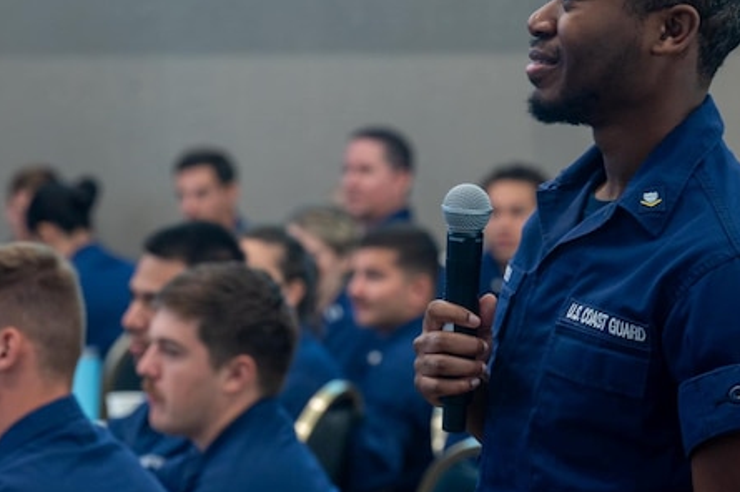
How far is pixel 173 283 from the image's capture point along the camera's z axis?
5.33m

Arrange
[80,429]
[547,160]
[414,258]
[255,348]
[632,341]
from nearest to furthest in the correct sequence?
1. [632,341]
2. [80,429]
3. [255,348]
4. [414,258]
5. [547,160]

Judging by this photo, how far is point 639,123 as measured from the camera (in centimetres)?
256

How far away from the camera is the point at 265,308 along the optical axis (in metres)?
5.36

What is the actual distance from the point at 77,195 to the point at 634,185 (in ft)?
29.3

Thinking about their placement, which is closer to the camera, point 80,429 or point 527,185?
point 80,429

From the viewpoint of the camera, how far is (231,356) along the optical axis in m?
5.21

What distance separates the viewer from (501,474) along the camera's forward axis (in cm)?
261

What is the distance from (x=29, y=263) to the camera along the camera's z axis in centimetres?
460

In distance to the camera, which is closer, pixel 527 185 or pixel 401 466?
pixel 401 466

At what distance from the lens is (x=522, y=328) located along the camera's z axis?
2.61 metres

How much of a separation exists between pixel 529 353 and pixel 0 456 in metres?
1.87

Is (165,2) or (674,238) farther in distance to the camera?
(165,2)

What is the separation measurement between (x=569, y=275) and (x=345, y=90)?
10.9 metres

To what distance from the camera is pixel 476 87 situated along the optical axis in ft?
43.2

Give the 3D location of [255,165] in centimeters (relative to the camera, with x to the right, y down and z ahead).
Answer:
(-63, -44, 1361)

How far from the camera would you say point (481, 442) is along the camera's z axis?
2694mm

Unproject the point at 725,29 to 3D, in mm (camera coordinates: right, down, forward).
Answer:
(361, -220, 2530)

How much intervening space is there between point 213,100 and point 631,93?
1125 cm

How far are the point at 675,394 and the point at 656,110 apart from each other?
306 millimetres

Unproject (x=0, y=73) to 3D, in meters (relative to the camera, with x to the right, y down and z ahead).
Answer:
(-2.07, -0.97, 13.98)

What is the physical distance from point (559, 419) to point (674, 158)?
287 mm

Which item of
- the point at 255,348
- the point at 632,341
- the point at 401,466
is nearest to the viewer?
the point at 632,341
